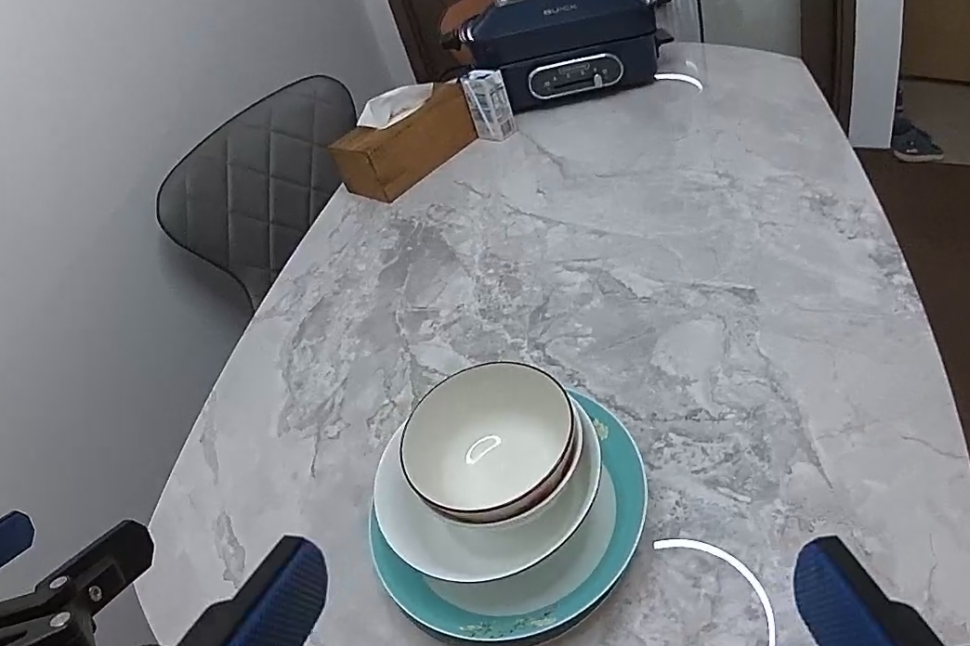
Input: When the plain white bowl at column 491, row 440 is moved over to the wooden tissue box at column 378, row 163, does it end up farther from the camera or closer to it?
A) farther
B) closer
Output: A
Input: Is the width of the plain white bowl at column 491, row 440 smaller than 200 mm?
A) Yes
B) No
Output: A
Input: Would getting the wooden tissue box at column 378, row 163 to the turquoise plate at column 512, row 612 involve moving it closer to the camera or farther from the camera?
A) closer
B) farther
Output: A
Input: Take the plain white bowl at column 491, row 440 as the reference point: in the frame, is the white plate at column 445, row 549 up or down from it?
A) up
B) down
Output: B
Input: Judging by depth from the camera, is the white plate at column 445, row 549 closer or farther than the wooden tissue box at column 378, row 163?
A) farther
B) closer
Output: B
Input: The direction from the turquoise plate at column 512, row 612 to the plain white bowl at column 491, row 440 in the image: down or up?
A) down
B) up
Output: B
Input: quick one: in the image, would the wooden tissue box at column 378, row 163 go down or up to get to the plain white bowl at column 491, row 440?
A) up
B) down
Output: B
